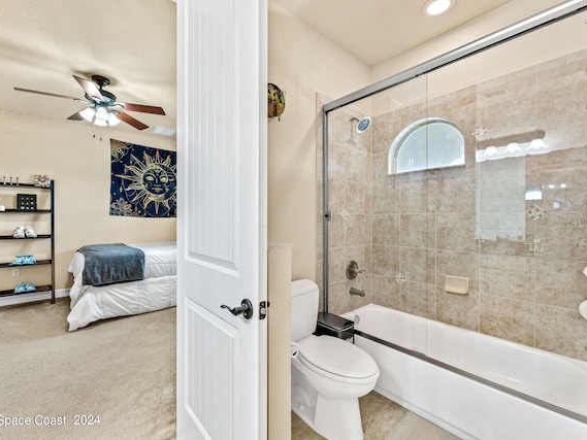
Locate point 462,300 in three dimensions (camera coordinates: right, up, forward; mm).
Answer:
(1227, -587, 1973)

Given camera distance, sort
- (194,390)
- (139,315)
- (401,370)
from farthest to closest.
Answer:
(139,315), (401,370), (194,390)

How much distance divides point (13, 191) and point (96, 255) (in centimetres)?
110

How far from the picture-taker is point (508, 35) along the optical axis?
1.39m

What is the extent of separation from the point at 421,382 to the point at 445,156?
5.13 feet

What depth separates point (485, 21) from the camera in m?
1.93

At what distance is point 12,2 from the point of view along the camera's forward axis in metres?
1.57

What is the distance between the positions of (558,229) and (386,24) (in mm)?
1814

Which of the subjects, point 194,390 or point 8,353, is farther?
point 8,353

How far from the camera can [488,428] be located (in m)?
1.35

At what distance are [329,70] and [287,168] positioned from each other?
978 millimetres

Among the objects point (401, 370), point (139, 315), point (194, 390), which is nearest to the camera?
point (194, 390)

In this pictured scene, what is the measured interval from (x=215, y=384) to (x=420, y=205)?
1.86 meters

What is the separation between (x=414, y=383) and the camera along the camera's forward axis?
5.36 ft

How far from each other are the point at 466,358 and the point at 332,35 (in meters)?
2.61

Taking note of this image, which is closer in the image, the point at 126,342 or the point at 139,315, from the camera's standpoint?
the point at 126,342

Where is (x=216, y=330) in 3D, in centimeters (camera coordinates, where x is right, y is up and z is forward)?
(-30, -43, 102)

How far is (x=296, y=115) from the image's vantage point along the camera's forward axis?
1.99 metres

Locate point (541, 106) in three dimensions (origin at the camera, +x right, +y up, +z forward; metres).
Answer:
(1.52, 0.70, 1.69)

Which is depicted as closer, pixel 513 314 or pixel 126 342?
pixel 513 314

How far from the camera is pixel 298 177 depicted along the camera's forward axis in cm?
201

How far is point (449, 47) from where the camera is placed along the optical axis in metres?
2.11

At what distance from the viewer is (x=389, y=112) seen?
6.96 ft
